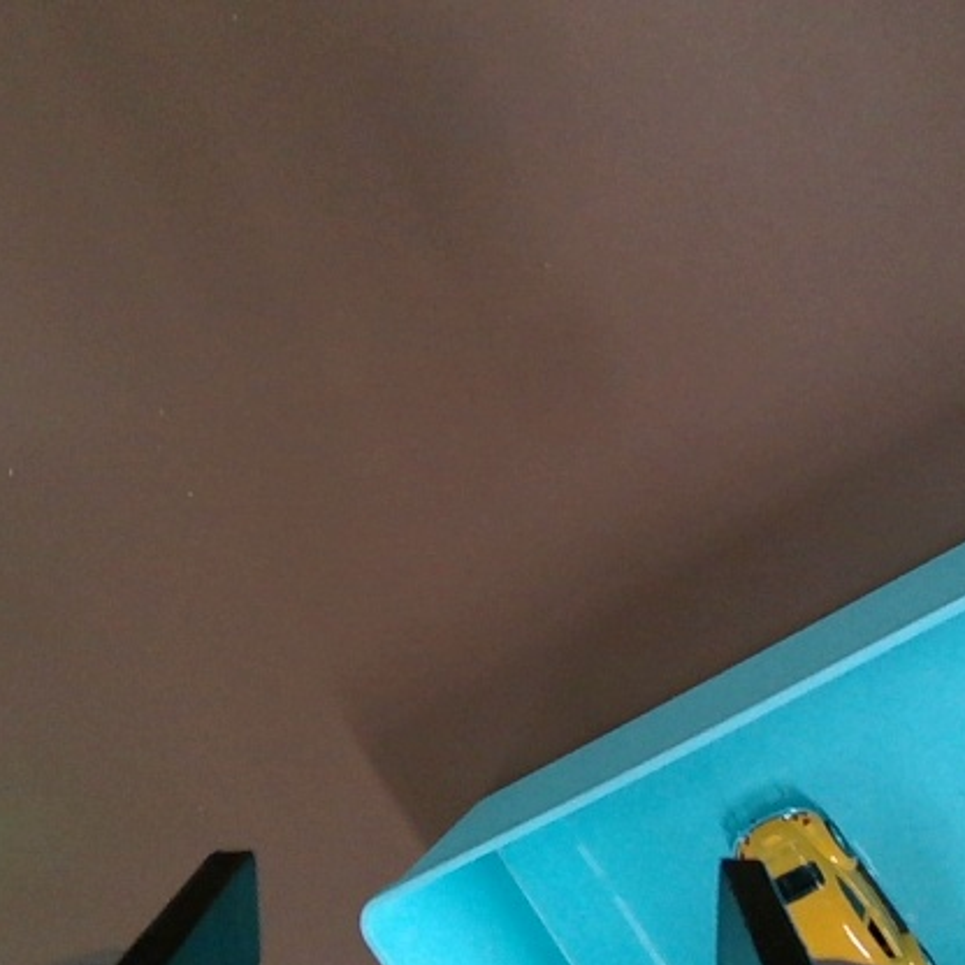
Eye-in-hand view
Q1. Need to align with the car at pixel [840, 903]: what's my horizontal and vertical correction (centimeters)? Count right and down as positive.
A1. [+13, +10]

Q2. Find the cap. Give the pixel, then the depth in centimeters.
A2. no cap visible

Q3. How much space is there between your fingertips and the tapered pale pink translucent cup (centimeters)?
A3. not in the image

